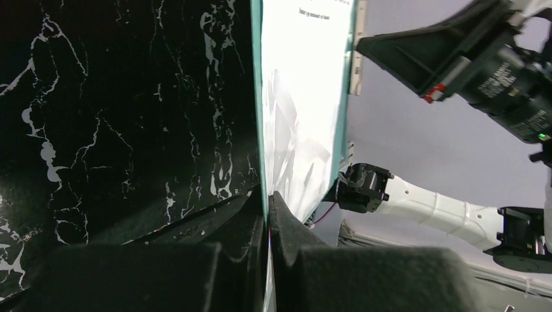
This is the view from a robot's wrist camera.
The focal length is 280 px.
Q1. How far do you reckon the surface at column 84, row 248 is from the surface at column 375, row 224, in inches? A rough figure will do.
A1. Best guess: 35 in.

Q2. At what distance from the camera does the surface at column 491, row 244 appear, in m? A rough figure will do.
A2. Maybe 0.46 m.

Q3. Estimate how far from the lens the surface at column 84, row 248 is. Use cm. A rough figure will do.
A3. It's roughly 3 cm from the lens.

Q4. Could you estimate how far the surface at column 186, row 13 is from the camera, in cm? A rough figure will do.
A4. 27 cm or so.

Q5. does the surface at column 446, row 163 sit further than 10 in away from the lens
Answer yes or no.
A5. yes

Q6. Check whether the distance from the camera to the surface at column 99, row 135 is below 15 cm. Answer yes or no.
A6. no

